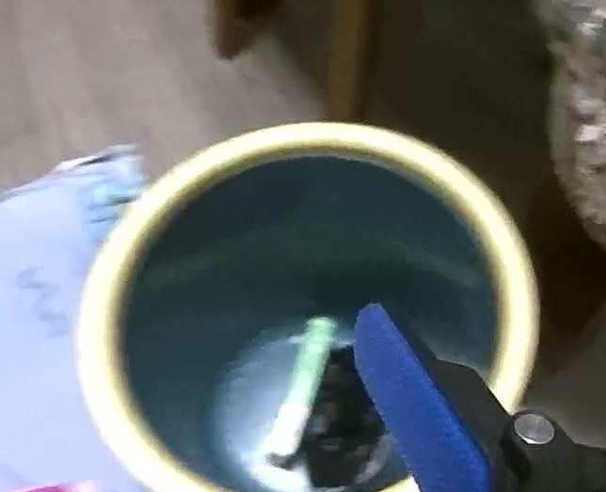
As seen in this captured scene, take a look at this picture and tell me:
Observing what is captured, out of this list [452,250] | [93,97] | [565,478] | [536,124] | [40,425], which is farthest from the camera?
[93,97]

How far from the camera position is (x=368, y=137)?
15.07 inches

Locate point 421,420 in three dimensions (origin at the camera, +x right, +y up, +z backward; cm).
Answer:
(2.1, -3.0, -9.6)

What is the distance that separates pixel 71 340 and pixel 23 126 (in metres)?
0.569

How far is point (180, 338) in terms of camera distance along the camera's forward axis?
454mm

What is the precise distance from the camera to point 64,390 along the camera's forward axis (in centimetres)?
32.3

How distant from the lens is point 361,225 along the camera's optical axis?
1.458 ft

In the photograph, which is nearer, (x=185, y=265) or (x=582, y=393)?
(x=185, y=265)

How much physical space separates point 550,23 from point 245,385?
0.399 m

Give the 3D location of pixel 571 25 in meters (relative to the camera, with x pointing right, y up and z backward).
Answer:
(0.151, 0.106, -0.271)

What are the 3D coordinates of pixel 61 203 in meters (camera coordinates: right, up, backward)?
(-0.178, 0.030, -0.403)

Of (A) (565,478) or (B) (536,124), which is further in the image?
(B) (536,124)

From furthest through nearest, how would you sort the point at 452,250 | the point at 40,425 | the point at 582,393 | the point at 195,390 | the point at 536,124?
the point at 536,124 → the point at 582,393 → the point at 195,390 → the point at 452,250 → the point at 40,425

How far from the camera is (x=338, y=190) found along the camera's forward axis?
16.48 inches

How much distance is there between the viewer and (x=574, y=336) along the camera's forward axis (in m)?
0.400

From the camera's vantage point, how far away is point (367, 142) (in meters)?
0.382

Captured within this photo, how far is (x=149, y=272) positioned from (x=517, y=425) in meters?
0.317

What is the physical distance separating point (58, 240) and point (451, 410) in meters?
0.352

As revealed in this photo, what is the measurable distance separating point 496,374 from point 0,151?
0.739m

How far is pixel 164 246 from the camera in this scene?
37.7 cm

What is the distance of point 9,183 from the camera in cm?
72.2

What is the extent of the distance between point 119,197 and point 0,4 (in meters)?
0.814

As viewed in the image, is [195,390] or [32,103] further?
[32,103]
